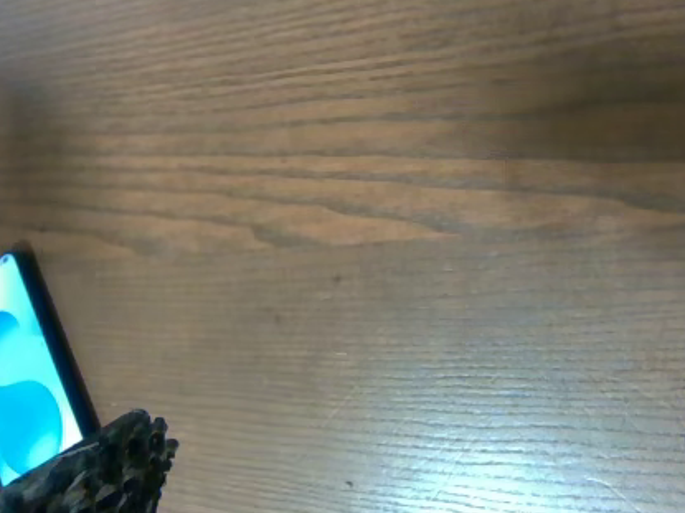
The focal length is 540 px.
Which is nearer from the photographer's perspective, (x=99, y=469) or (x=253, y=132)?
(x=99, y=469)

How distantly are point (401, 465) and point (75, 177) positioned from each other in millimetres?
254

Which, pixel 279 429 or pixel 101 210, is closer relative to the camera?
pixel 279 429

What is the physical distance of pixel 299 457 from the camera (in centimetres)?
26.3

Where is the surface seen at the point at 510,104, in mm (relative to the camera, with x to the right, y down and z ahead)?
(74, -67, 228)

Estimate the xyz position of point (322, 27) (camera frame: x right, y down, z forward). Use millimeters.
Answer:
(-9, -117, 273)

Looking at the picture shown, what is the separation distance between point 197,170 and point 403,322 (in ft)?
0.468

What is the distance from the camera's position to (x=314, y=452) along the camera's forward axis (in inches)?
10.20

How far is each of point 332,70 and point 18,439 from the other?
27.6 centimetres

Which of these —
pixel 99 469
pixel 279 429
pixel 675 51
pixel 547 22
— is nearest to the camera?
pixel 99 469

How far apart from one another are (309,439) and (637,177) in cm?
18.9

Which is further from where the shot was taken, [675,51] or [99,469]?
[675,51]

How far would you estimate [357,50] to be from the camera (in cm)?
26.3

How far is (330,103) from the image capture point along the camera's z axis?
267mm

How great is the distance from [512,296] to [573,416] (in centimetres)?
5.5

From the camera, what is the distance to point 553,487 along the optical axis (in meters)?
0.211

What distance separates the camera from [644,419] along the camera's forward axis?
197 millimetres

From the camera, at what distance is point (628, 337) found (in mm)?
202

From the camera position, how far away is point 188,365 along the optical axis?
294mm

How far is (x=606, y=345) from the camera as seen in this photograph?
20.5cm

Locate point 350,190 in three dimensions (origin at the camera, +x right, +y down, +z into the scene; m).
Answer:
(0.005, -0.032, 0.260)

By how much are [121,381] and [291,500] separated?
4.72 inches

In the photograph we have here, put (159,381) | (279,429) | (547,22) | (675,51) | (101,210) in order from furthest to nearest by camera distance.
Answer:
(101,210)
(159,381)
(279,429)
(547,22)
(675,51)
